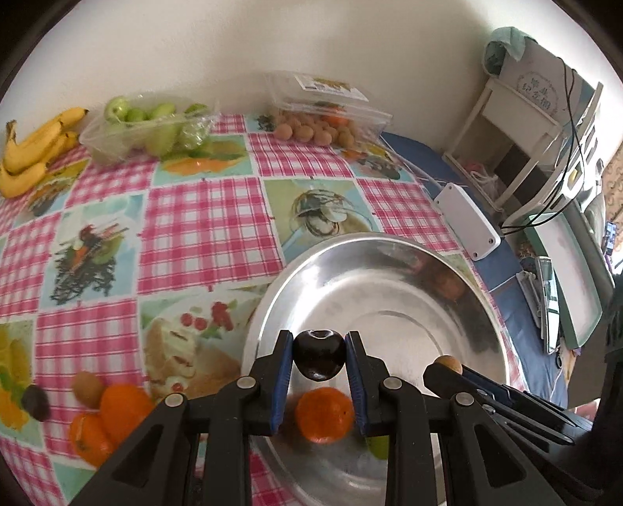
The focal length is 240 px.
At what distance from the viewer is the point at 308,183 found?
0.886 feet

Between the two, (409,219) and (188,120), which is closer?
(188,120)

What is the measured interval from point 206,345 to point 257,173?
0.624 ft

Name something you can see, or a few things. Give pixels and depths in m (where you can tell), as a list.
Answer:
- large steel bowl [351, 243]: 0.191 m
- white box [467, 221]: 0.290 m
- dark fruit [35, 401]
- green fruit [379, 447]: 0.109 m
- kiwi [87, 388]

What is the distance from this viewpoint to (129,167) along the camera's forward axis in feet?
0.725

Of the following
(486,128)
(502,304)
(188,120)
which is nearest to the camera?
(188,120)

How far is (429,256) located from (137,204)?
0.294 m

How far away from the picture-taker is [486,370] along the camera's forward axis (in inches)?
6.59

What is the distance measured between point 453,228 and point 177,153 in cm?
39.1

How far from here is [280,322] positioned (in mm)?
151

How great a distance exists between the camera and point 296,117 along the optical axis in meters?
0.304

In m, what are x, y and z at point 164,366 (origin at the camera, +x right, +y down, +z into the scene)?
(-0.100, 0.074, 0.127)

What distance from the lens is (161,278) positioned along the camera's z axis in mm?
163

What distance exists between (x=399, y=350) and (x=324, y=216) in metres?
0.149

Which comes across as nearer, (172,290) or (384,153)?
(172,290)

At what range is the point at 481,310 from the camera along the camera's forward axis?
19.2 cm

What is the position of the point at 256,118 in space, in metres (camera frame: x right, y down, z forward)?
(-0.093, -0.231, 0.357)

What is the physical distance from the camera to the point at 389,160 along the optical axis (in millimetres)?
380
